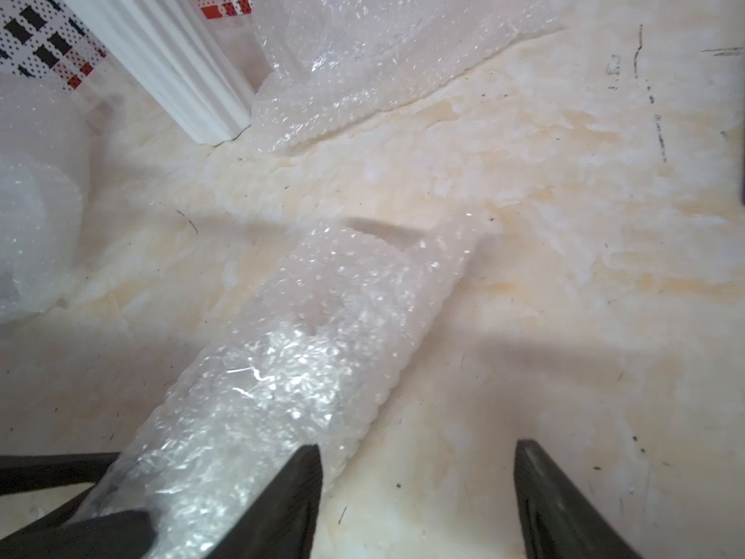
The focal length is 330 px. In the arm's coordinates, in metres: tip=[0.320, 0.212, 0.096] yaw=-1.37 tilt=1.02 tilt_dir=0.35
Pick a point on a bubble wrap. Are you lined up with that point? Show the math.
Bubble wrap: pixel (295, 380)
Where the gripper would land if lowered vertically: (452, 480)
Offset right in the picture ≈ -0.068 m
Offset up in the picture ≈ 0.037 m
Picture right, in the arm's axes = (cos(yaw), sin(yaw)) = (cos(-1.37), sin(-1.37)) = (0.199, -0.980)
Picture up, in the arm's axes = (-sin(yaw), cos(yaw)) = (0.980, 0.199)
Move = offset right * picture right + offset up * picture up = -0.068 * (0.199, -0.980) + 0.037 * (0.980, 0.199) = (0.023, 0.074) m
Goal = tip + move = (0.320, 0.212) + (0.023, 0.074) = (0.343, 0.286) m
Length of the move = sqrt(0.023^2 + 0.074^2) = 0.077 m
Lined up (within 0.02 m)? 0.077 >= 0.02, so no
